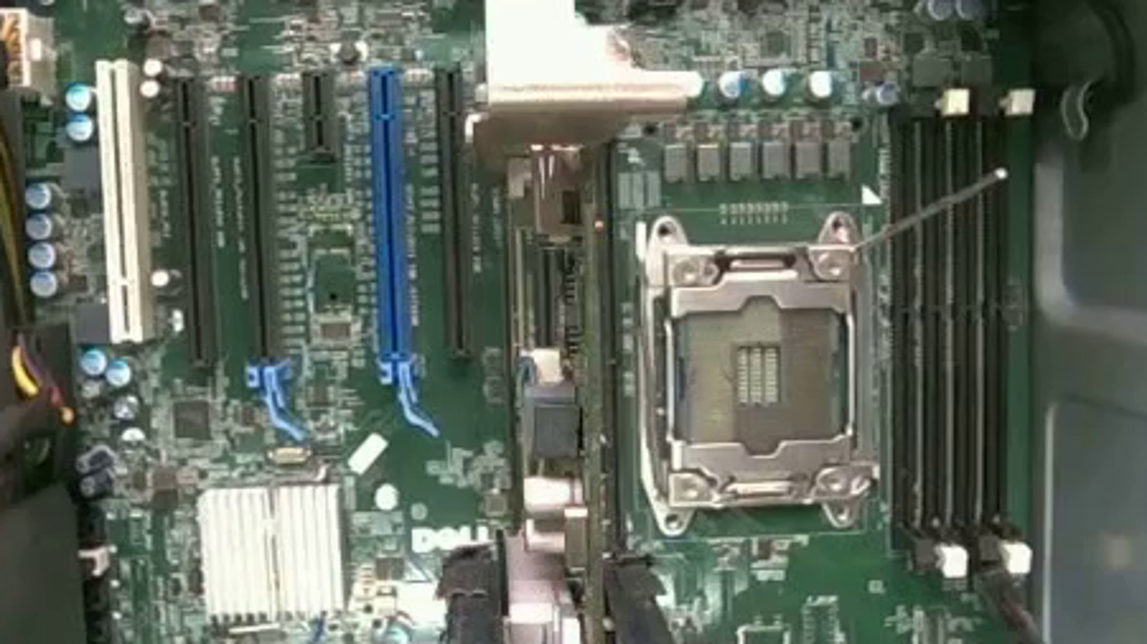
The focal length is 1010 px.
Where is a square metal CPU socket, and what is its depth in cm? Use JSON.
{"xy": [751, 372], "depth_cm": 31.9}
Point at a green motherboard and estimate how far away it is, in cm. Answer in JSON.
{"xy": [286, 477], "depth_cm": 31.9}
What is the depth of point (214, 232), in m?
0.315
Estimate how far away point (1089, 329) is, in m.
0.297
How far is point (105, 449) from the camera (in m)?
0.318
